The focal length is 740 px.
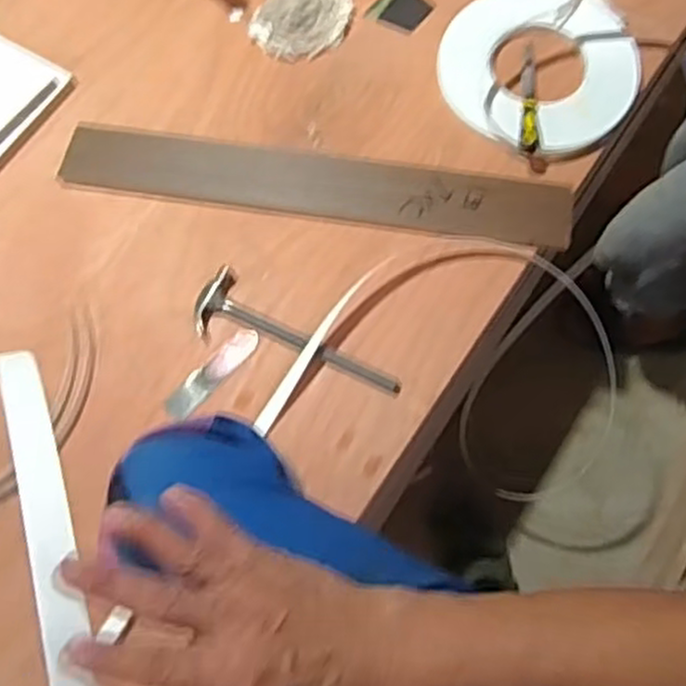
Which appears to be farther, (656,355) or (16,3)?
(656,355)

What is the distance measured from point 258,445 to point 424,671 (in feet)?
0.835

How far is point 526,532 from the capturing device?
4.572 ft

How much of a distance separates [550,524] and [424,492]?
0.243 metres

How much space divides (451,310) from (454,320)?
1.6 centimetres

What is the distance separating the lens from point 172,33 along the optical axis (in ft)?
4.142

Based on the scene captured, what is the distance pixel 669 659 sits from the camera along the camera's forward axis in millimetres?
410

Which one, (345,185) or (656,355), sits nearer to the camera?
(345,185)

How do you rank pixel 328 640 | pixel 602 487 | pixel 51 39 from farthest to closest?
pixel 602 487, pixel 51 39, pixel 328 640

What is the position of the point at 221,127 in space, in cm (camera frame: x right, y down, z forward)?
(-19.9, -35.3, 118.7)

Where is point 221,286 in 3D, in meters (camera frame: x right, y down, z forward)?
(-0.178, -0.087, 1.106)

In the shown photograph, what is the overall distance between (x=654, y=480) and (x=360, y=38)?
95.0cm

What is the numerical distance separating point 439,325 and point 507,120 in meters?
0.347

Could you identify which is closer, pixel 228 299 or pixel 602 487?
pixel 228 299

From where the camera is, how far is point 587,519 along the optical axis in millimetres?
1385

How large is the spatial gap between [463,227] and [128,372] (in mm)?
527

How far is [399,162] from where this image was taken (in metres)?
1.139

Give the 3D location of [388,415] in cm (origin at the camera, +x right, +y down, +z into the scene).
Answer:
(6.4, 9.5, 103.5)

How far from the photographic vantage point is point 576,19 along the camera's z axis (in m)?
1.163

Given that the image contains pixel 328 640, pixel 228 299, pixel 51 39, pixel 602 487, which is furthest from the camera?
pixel 602 487

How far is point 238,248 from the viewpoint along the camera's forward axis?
1.130 m

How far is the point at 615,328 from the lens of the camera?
1.454 meters

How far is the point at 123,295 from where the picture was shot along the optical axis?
3.648 feet
